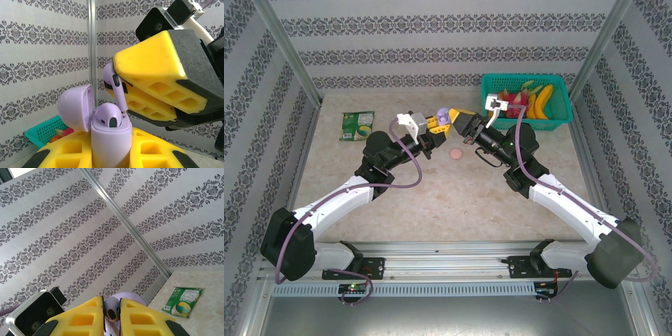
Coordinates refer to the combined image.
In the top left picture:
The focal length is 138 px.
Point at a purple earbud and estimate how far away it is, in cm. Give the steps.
Location: (115, 82)
Edge pixels: (105, 65), (127, 108)
Span in pixels = sqrt((127 - 105)**2 + (108 - 65)**2) = 48 px
Physical span ~ 3.0 cm
Distance = focal length * physical span / span in pixels = 138 * 3.0 / 48 = 8.6 cm
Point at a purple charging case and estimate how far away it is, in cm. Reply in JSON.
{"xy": [111, 145], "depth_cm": 5.9}
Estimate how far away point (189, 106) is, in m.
0.090
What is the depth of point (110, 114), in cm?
6.4
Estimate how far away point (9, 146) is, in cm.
49.5
